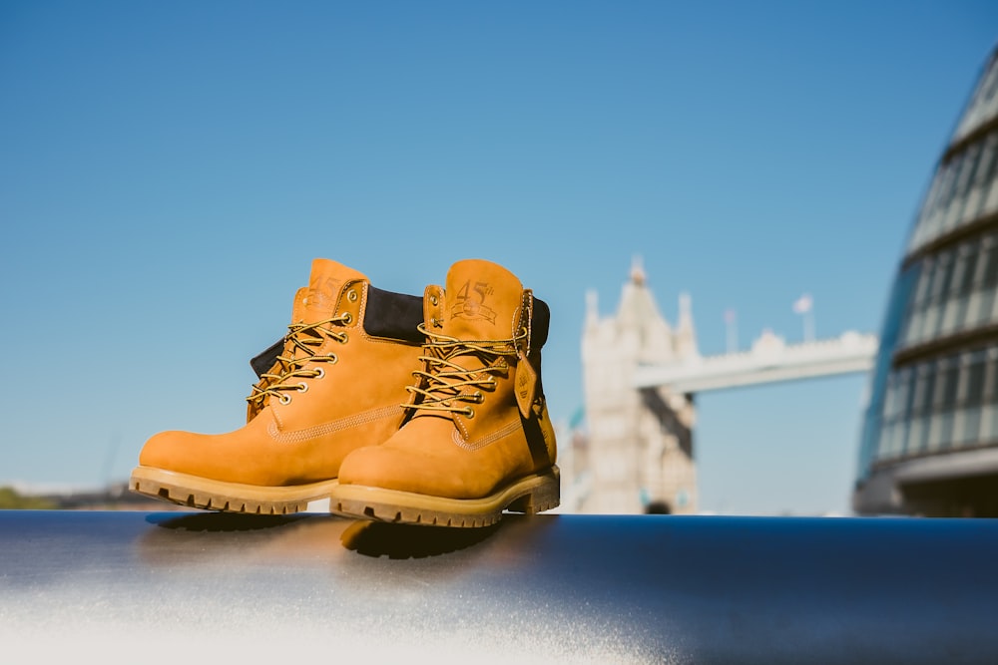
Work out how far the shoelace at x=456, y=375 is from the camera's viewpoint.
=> Roughly 103 centimeters.
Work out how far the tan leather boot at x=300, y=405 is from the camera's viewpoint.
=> Roughly 105 centimeters.
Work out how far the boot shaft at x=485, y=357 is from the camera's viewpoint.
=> Roughly 106 centimeters.
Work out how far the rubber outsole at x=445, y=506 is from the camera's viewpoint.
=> Roughly 92 centimeters.
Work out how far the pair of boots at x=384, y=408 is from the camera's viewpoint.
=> Roughly 108 centimeters.
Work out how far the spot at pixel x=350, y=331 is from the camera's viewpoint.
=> Roughly 107 centimeters.
